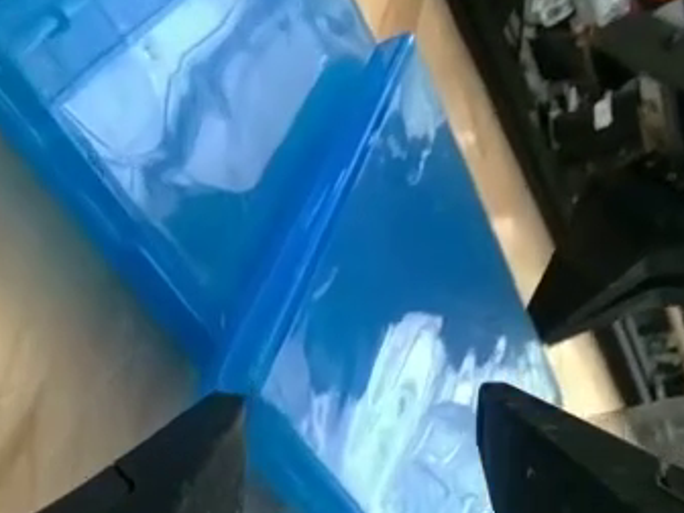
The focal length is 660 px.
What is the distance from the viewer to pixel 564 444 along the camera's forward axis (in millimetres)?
82

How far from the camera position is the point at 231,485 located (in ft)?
0.285

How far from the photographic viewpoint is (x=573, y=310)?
273 millimetres

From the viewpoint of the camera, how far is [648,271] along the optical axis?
0.882 ft

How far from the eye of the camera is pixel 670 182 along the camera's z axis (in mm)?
277

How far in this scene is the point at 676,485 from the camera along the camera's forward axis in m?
0.072

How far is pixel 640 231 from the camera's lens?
0.901 ft

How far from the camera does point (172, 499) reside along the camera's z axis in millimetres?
65
